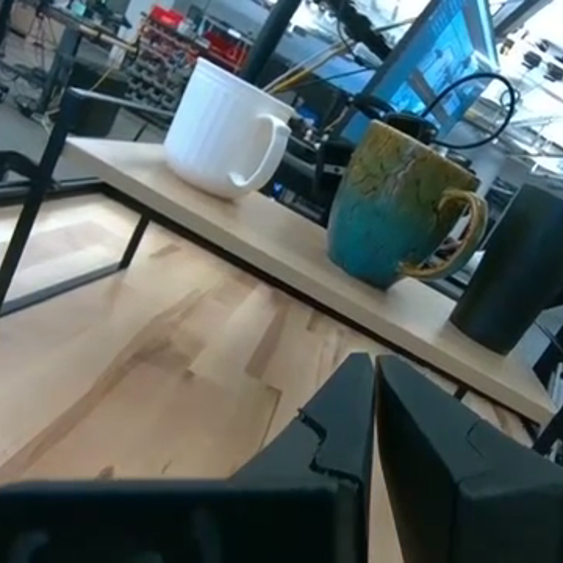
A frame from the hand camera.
width of the white mug seen at 227,135: 0.088 meters.
depth reading for the white mug seen at 227,135: 0.392 meters.
